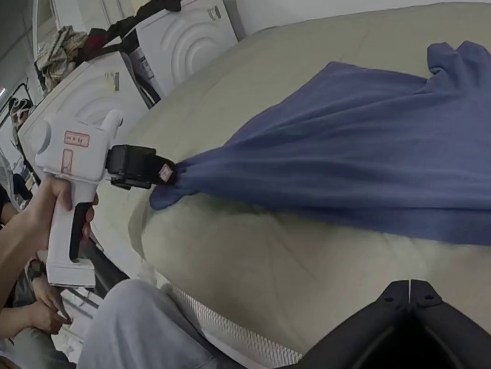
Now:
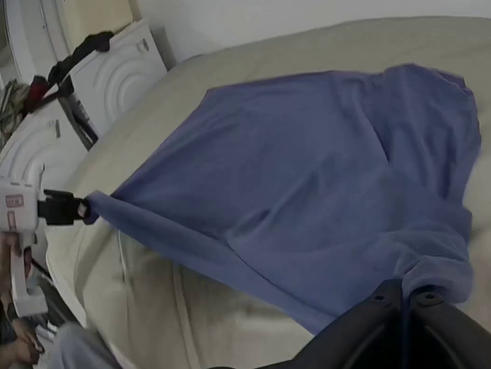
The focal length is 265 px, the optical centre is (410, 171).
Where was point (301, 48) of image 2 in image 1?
[409, 19]
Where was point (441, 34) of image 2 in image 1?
out of view
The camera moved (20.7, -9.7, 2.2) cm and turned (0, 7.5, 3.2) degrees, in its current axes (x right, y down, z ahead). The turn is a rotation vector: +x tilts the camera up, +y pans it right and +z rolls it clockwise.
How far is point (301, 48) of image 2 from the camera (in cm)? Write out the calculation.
In image 1: (409, 19)
Lens distortion: too large to triangulate
Depth by eye ≈ 71.4 cm
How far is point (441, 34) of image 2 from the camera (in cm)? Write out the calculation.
In image 1: out of view, so can't triangulate
Depth by eye ≈ 68.4 cm
